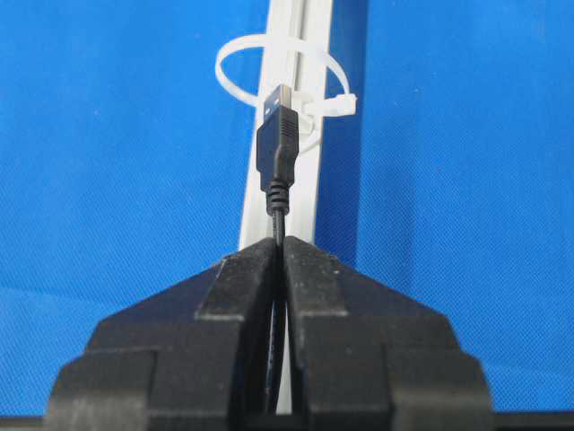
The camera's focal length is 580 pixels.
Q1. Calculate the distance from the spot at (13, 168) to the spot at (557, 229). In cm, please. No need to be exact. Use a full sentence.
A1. A straight line from the spot at (13, 168) to the spot at (557, 229) would be 25 cm long.

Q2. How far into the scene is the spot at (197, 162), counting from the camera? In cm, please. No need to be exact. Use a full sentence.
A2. The estimated depth of the spot at (197, 162) from the camera is 27 cm.

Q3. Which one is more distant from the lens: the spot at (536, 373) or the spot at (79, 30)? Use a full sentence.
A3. From the camera's viewpoint, the farther of the spot at (536, 373) and the spot at (79, 30) is the spot at (79, 30).

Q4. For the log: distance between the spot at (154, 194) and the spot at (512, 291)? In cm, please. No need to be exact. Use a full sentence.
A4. The direct distance between the spot at (154, 194) and the spot at (512, 291) works out to 17 cm.

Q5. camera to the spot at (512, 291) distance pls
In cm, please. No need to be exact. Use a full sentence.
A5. Looking through the camera, the spot at (512, 291) is about 26 cm away.

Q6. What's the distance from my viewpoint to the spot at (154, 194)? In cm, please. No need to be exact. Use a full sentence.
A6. As far as I can tell, the spot at (154, 194) is 26 cm from the camera.

